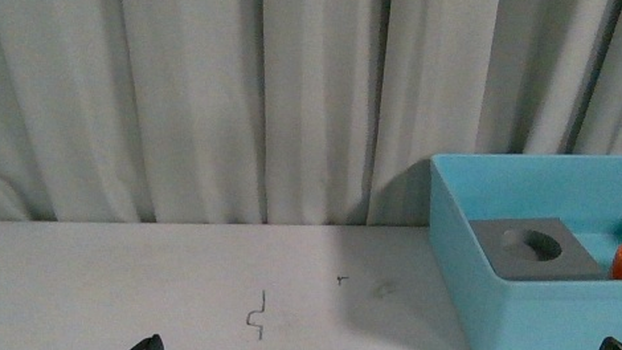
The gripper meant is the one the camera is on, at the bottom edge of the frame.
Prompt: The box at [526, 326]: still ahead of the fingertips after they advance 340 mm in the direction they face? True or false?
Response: false

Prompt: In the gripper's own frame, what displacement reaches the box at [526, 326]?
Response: It's 150 mm right, 198 mm down and 239 mm forward in the gripper's frame.

